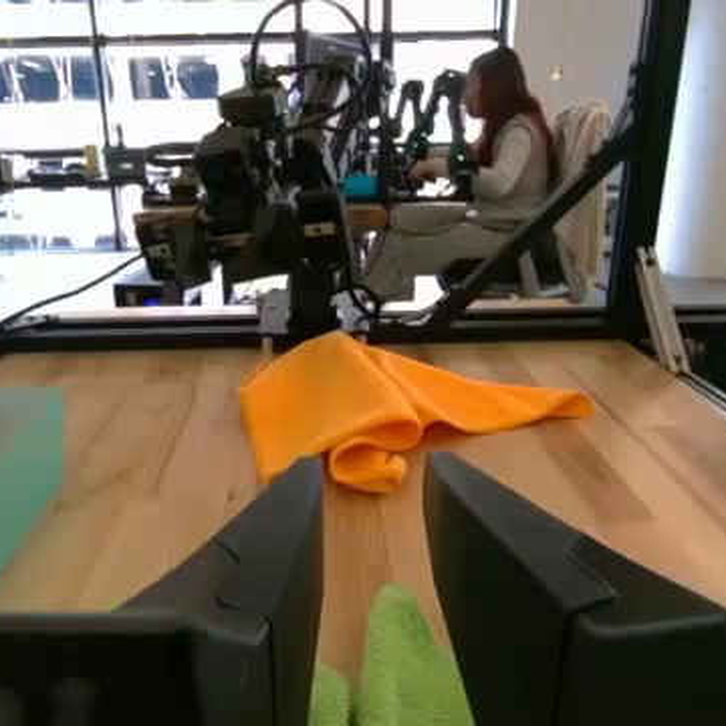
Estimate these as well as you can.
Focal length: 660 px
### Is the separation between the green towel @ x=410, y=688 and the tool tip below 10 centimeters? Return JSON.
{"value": false}

